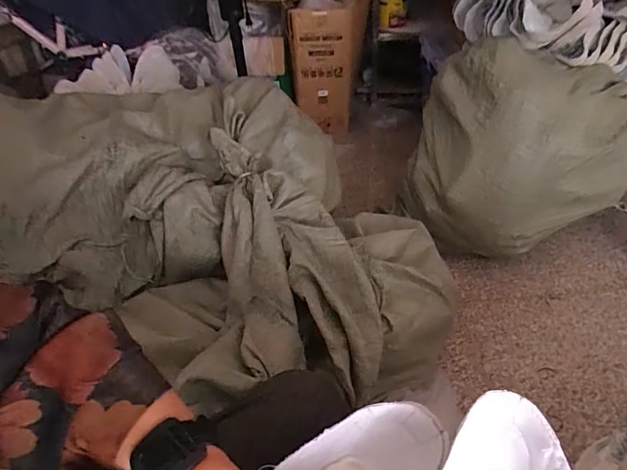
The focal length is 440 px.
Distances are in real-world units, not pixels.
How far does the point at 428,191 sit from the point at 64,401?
104.1 centimetres

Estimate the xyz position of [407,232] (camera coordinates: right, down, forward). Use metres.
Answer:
(0.209, -0.002, 0.957)

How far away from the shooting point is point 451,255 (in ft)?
4.012

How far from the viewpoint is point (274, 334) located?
2.456ft

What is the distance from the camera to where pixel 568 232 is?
1.273 meters

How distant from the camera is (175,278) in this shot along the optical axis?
95.4 centimetres

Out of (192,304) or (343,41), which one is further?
(343,41)

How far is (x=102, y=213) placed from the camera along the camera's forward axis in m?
0.946

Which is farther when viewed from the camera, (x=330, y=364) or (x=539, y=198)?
(x=539, y=198)

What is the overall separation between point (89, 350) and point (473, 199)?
98.4cm

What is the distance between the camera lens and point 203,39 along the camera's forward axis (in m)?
1.742

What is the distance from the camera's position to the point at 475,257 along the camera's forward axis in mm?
1234

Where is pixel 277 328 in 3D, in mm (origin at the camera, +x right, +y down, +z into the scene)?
(-58, 163, 765)

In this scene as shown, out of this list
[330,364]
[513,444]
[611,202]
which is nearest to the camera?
[513,444]

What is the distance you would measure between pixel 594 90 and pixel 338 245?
692mm

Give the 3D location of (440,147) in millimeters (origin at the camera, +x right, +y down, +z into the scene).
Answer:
(340, -226, 1167)

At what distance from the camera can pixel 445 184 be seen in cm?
113.4

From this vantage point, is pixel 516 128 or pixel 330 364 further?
pixel 516 128

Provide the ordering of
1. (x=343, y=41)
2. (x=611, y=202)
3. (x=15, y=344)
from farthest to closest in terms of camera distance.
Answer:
(x=343, y=41)
(x=611, y=202)
(x=15, y=344)

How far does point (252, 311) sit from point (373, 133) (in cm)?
102.2

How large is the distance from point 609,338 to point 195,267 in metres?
0.989

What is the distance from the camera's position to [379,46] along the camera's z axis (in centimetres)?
158.6

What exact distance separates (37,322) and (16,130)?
2.663 feet
